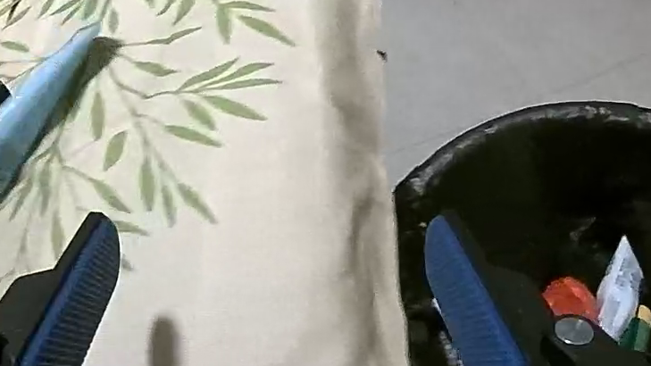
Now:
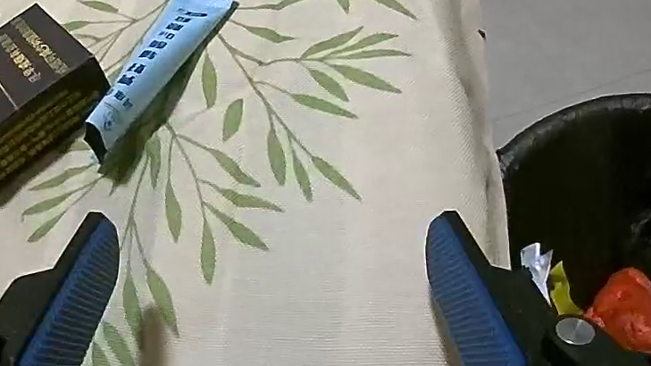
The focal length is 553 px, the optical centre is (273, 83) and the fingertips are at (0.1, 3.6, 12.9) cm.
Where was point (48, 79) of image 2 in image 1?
out of view
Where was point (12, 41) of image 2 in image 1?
out of view
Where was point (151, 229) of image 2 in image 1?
[37, 254]
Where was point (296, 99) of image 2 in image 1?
[169, 130]
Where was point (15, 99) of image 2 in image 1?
out of view
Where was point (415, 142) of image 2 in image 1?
[276, 168]
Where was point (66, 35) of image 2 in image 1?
out of view
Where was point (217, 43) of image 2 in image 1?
[107, 79]
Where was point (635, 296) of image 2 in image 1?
[566, 306]
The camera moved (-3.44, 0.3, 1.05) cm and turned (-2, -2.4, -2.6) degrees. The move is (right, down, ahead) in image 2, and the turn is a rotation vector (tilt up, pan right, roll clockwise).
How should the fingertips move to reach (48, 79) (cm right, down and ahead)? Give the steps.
Match in image 1: out of view, so can't triangulate
Depth ≈ 17.3 cm
Right of the camera ≈ -7.5 cm
Down from the camera ≈ -0.2 cm
From the fingertips = (right, down, depth) - fingertips = (-7.5, -0.2, 17.3) - (0.1, 3.6, 12.9) = (-7.6, -3.8, 4.4) cm
Would the fingertips close on that exact spot? no
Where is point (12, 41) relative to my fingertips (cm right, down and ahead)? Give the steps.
Match in image 1: out of view, so can't triangulate
Depth ≈ 19.2 cm
Right of the camera ≈ -9.9 cm
Down from the camera ≈ -1.6 cm
From the fingertips = (right, down, depth) - fingertips = (-9.9, -1.6, 19.2) - (0.1, 3.6, 12.9) = (-10.0, -5.2, 6.3) cm
Would the fingertips close on that exact spot? no
